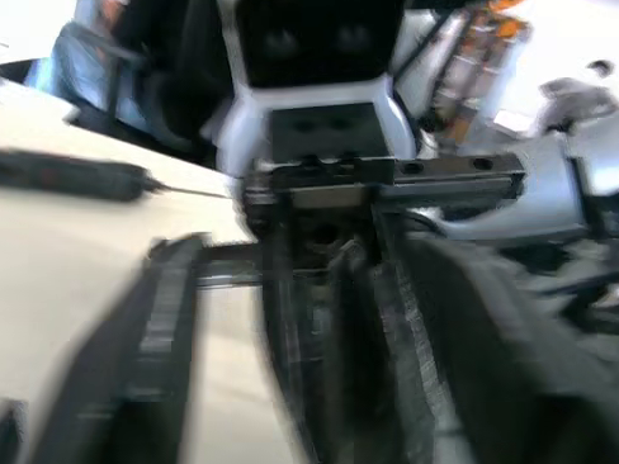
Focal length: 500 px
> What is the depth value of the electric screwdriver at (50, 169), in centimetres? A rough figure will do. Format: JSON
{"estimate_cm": 44}
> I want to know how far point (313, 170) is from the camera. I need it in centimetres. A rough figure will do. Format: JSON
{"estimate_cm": 14}
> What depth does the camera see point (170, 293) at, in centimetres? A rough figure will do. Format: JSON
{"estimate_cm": 7}
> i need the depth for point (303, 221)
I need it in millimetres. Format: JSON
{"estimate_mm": 141}
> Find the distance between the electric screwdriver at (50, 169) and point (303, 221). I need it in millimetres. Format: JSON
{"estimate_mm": 380}
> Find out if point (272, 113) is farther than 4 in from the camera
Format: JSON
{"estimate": true}
